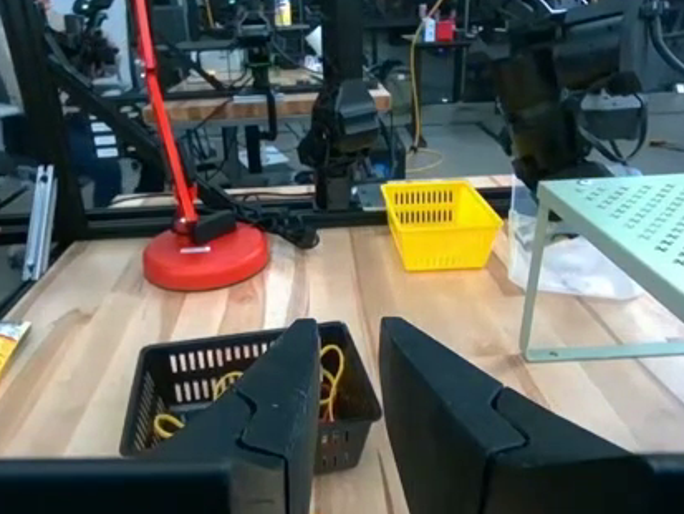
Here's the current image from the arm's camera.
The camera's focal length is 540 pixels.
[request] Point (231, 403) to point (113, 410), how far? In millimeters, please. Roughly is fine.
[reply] 391
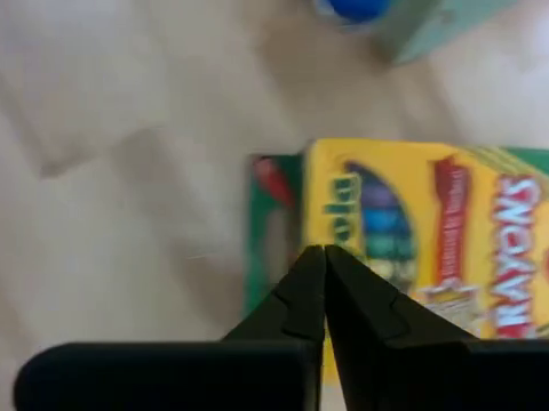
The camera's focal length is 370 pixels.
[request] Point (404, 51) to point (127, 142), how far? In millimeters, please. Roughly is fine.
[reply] 107
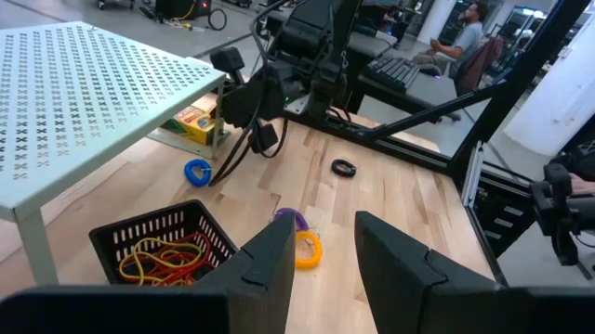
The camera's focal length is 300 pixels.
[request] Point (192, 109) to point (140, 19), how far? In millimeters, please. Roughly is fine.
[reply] 4130
